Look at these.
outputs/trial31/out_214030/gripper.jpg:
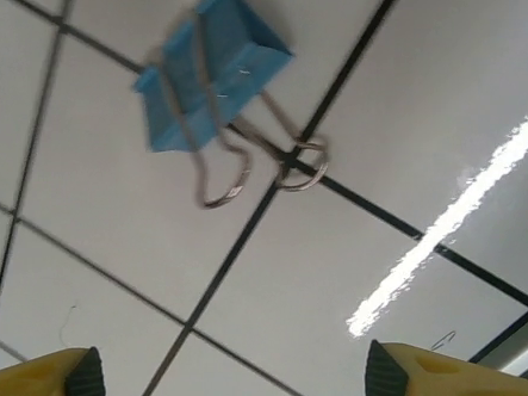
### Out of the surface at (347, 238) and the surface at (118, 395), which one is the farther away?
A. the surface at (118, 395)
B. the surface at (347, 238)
A

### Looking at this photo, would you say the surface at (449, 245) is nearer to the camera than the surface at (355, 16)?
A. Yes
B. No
B

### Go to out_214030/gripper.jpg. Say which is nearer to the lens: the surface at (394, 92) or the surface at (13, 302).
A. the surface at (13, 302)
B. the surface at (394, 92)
B

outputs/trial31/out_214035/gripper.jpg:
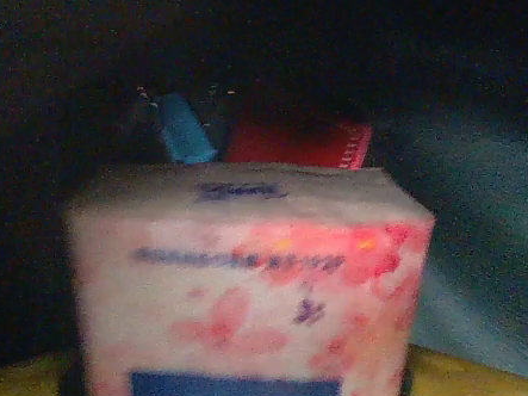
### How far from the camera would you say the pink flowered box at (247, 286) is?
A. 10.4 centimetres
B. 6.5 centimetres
B

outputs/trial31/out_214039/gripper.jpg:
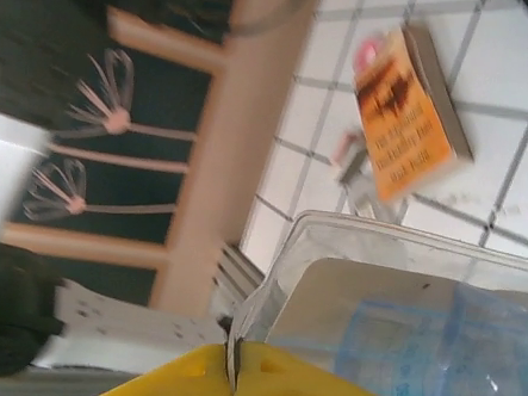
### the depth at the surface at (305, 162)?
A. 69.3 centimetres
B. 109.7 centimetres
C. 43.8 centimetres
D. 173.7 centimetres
A

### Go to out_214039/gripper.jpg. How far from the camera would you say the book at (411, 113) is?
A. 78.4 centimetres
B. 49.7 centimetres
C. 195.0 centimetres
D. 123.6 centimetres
B

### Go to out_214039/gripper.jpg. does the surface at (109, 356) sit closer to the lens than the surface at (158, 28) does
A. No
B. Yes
B

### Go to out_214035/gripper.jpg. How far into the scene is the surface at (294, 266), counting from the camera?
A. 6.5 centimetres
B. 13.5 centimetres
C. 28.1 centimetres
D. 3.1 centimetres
A

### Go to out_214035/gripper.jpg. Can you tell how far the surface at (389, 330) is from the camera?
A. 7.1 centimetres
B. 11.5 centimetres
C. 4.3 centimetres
A

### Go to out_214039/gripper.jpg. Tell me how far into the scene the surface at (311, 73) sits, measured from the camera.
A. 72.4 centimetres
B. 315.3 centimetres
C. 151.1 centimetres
A

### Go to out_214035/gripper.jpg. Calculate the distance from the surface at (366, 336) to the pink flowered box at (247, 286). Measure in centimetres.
1.9 centimetres.

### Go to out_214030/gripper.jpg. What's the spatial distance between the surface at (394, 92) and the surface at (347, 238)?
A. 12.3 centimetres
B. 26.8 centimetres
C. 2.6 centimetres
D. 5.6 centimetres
D

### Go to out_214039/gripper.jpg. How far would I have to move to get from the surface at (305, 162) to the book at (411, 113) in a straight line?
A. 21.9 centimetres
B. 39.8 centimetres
A

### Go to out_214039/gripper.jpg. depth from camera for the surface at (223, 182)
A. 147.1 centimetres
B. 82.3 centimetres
B

